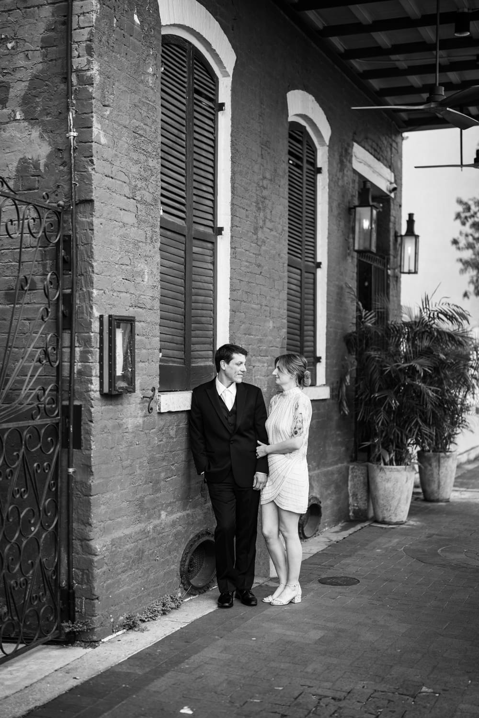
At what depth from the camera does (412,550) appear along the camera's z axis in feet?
27.8

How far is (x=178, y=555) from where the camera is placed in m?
6.39

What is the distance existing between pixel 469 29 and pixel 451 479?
594 cm

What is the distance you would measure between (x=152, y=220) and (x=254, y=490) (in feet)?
7.08

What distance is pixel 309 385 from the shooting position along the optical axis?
9508 mm

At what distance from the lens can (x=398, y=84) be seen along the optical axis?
36.6 ft

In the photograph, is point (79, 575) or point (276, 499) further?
point (276, 499)

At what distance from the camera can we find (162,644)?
17.6 feet

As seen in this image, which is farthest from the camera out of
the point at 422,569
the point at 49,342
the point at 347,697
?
the point at 422,569

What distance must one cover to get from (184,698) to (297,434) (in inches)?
91.6

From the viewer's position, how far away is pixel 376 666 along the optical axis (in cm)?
506

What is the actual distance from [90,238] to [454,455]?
7470 millimetres

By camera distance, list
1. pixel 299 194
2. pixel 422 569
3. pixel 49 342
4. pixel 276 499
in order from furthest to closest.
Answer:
1. pixel 299 194
2. pixel 422 569
3. pixel 276 499
4. pixel 49 342

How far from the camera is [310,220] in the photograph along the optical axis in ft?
31.3

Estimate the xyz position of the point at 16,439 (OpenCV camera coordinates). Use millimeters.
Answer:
(-1447, 520, 5535)

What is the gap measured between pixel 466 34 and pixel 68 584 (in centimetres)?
614

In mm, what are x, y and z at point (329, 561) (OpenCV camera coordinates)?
(838, 1892, 7969)

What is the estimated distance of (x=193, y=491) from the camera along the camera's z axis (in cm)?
662

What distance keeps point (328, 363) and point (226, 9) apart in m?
4.18

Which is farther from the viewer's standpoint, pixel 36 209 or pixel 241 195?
pixel 241 195

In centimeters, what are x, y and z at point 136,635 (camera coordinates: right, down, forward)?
(-67, 179, 553)

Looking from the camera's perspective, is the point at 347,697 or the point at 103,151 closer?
the point at 347,697

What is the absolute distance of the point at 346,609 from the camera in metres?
6.34
